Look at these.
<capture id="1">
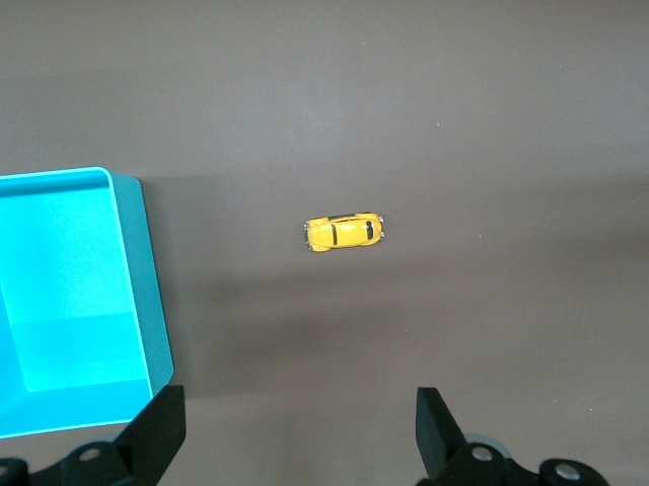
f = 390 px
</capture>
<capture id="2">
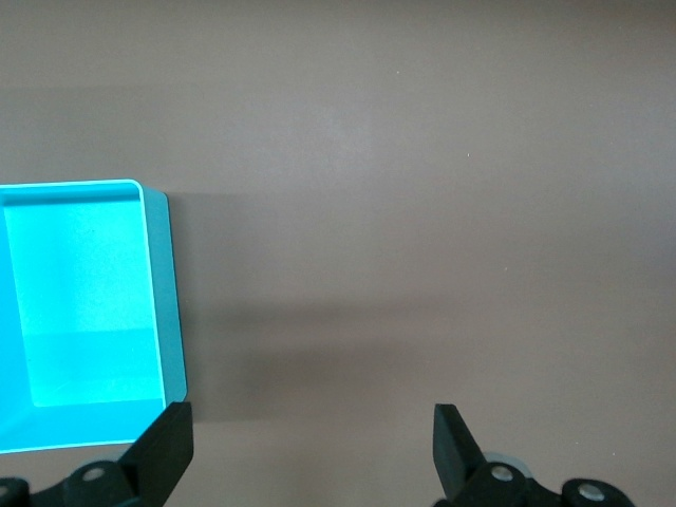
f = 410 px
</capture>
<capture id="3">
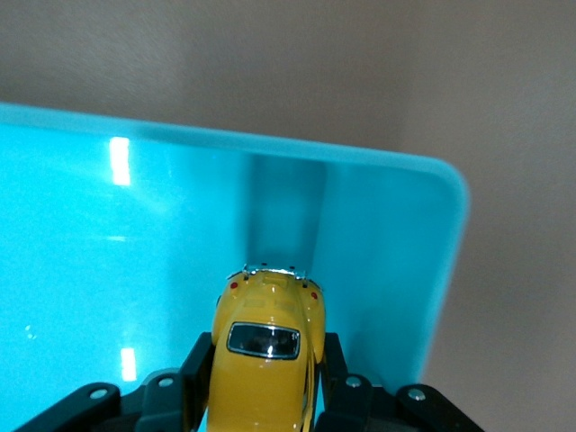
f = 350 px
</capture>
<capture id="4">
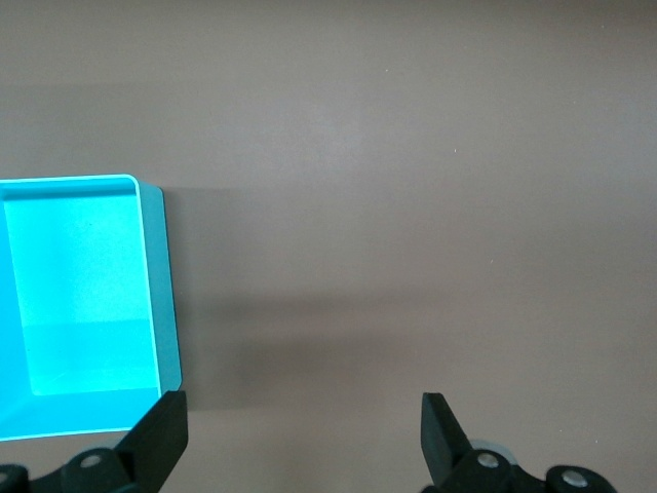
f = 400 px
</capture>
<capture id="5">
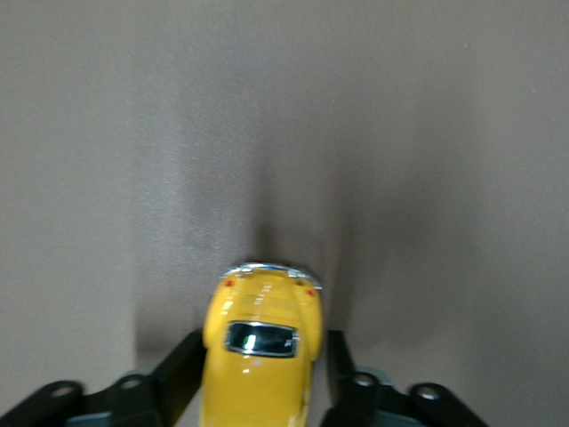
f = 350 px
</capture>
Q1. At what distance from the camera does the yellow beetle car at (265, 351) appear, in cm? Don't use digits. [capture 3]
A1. Twelve centimetres

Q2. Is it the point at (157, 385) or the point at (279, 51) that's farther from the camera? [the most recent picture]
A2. The point at (279, 51)

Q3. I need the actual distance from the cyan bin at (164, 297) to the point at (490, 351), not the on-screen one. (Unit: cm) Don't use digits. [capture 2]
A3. Forty-seven centimetres

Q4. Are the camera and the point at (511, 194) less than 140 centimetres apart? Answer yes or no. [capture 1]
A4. Yes

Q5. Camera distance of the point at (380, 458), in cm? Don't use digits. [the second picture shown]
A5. Sixty-three centimetres

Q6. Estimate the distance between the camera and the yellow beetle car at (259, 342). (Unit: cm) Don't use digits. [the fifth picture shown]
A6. Thirteen centimetres

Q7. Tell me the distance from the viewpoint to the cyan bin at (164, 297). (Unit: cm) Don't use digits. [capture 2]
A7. Fifty-two centimetres

